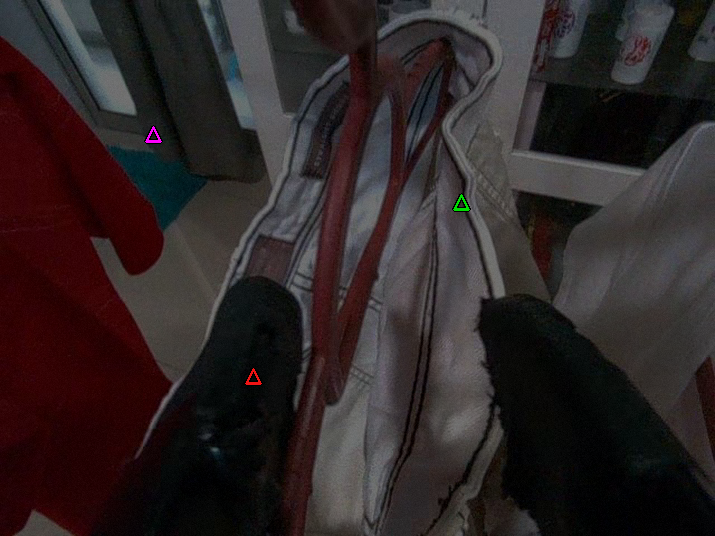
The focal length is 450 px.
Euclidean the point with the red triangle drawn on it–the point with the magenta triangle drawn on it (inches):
50.9
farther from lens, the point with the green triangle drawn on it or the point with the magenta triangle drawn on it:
point with the magenta triangle drawn on it
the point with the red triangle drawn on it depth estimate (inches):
2.7
